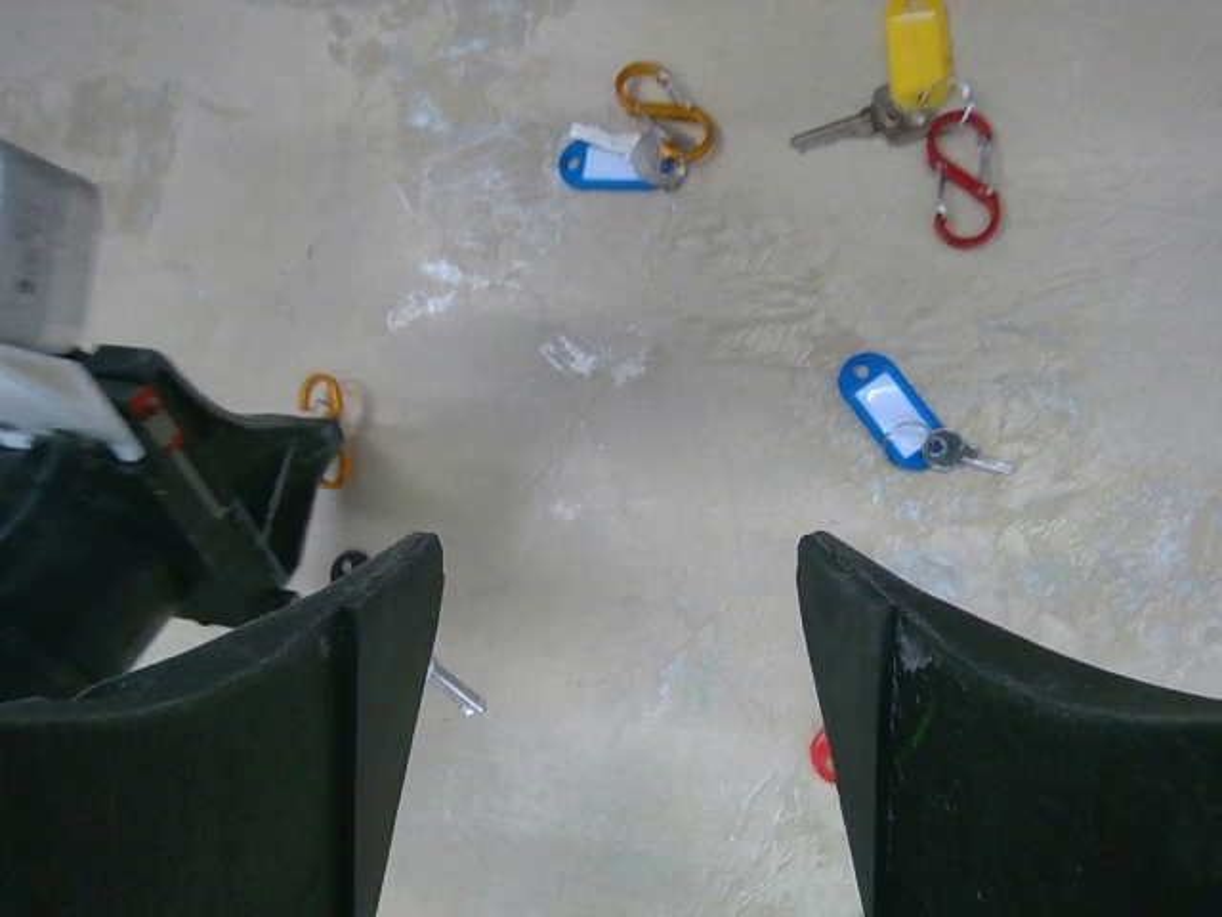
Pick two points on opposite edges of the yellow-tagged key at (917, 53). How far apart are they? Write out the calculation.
Physical size ≈ 2.3 cm
Edge pixels: (889, 56), (951, 51)
Apparent size = √((951 − 889)² + (56 − 51)²) = 62 px
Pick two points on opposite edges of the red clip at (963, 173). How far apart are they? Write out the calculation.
Physical size ≈ 5.2 cm
Edge pixels: (957, 110), (971, 247)
Apparent size = √((971 − 957)² + (247 − 110)²) = 138 px
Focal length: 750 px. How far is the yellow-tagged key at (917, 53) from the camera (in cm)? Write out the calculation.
Distance = focal length × physical size / apparent size = 750 × 2.3 / 62 = 27.8 cm
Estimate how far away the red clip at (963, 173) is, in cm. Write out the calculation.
Distance = focal length × physical size / apparent size = 750 × 5.2 / 138 = 28.3 cm
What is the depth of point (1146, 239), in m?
0.260
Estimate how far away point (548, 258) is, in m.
0.315
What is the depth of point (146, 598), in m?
0.207
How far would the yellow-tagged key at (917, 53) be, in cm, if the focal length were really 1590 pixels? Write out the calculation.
Distance = focal length × physical size / apparent size = 1590 × 2.3 / 62 = 59.0 cm
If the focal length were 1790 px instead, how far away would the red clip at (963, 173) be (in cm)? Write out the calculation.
Distance = focal length × physical size / apparent size = 1790 × 5.2 / 138 = 67.4 cm
